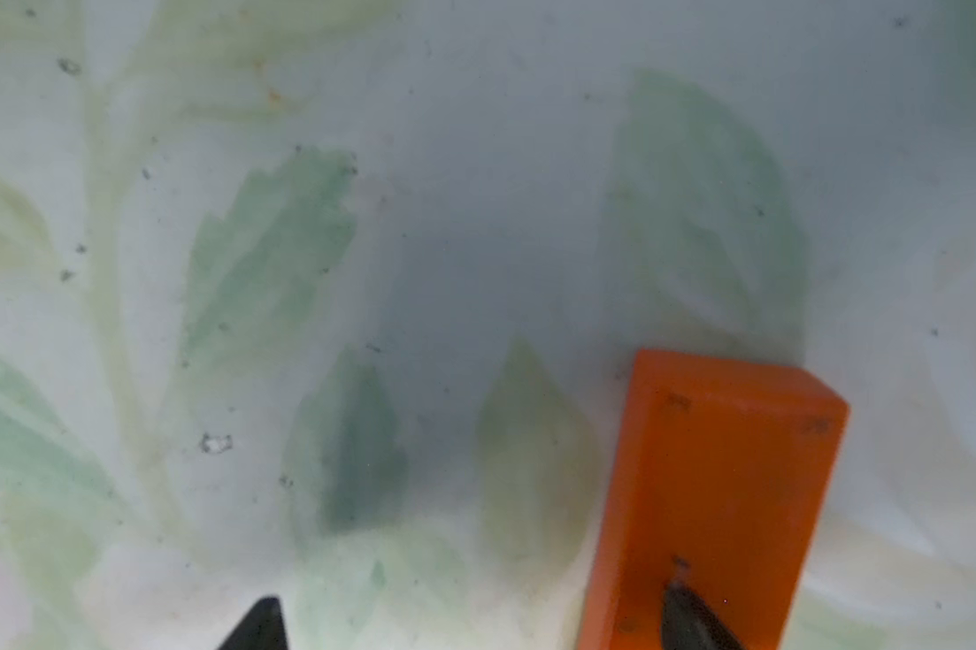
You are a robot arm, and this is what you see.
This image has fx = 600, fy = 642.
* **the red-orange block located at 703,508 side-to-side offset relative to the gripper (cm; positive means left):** -4
